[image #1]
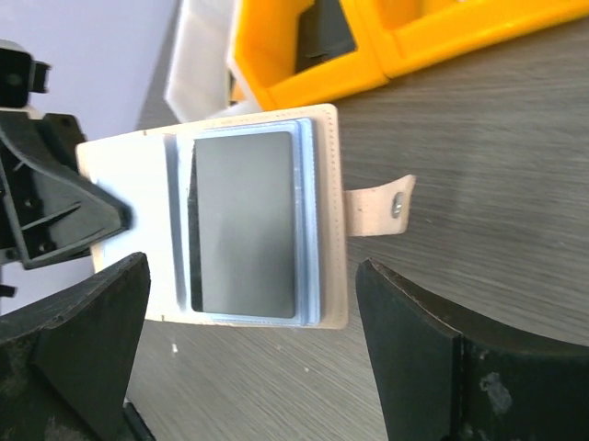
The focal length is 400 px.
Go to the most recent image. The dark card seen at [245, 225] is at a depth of 0.18 meters.
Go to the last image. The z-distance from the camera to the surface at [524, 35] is 0.26 meters.
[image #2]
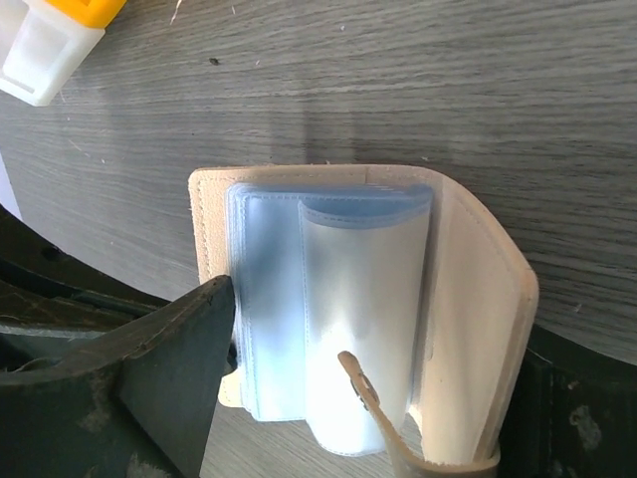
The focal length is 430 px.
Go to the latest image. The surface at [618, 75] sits 0.10 meters from the camera.
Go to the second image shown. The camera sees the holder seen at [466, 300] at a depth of 0.10 meters.
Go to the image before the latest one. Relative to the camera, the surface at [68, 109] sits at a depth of 0.65 meters.
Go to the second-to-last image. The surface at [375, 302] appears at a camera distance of 0.13 meters.
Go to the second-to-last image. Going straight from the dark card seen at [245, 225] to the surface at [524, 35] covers 0.22 meters.
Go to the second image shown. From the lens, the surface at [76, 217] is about 0.41 meters away.
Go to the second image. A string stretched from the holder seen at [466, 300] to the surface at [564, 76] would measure 0.06 meters.
